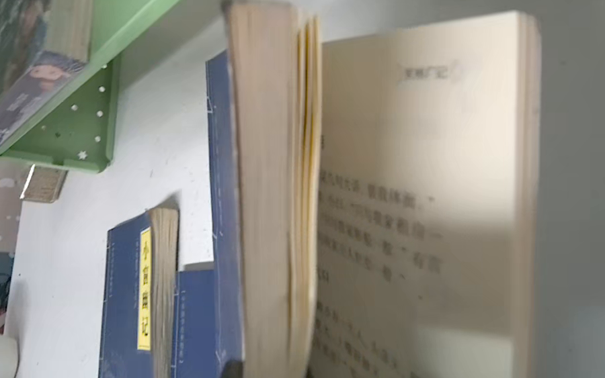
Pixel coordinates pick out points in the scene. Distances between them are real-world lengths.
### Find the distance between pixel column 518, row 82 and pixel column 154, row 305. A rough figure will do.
351 millimetres.

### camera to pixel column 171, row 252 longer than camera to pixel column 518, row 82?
Yes.

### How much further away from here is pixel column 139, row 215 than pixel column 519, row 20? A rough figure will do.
372 millimetres.

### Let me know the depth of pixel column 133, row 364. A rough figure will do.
396 millimetres.

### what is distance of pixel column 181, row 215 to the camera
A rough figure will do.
398 millimetres.

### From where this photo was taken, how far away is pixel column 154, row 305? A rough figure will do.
375 millimetres.

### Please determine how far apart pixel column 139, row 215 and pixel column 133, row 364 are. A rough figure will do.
128 millimetres.

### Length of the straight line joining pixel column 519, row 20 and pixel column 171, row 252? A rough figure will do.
351 millimetres.

